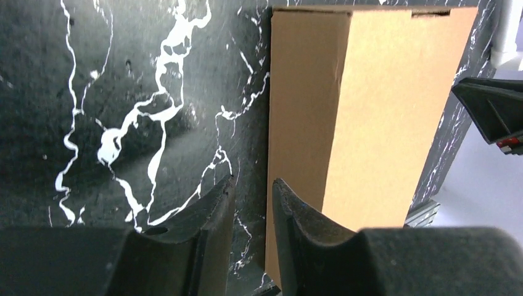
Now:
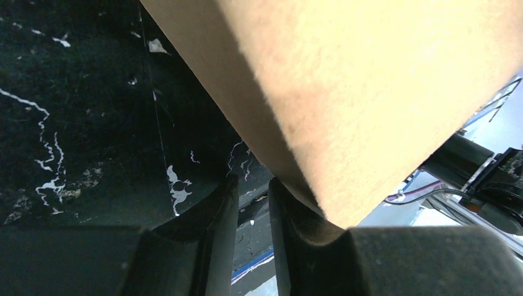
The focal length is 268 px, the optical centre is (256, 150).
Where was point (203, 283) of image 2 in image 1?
on the gripper
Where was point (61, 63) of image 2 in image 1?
[261, 223]
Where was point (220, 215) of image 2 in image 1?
on the gripper
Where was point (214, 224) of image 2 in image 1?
on the gripper
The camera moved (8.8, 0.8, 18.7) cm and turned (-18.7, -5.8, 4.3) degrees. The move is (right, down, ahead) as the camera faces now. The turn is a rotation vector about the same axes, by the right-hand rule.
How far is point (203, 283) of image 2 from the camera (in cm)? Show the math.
In image 1: it moves with the camera, so can't triangulate
Estimated depth ≈ 6.2 cm
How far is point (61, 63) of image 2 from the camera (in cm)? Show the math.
In image 1: (261, 223)
Lens distortion: small
Corrected for the turn = (261, 223) rotated by (18.7, 5.8, -4.3) degrees = (290, 132)
Shift in x = 290 - 61 = 229 px
Pixels from centre = 290 - 256 = 34 px
Depth = (focal length · move right - pixels from centre · move ahead) / shift = (268 · 8.8 - 34 · 18.7) / 229 = (2358.4 - 635.8) / 229 = 1722.6 / 229 = 7.5 cm
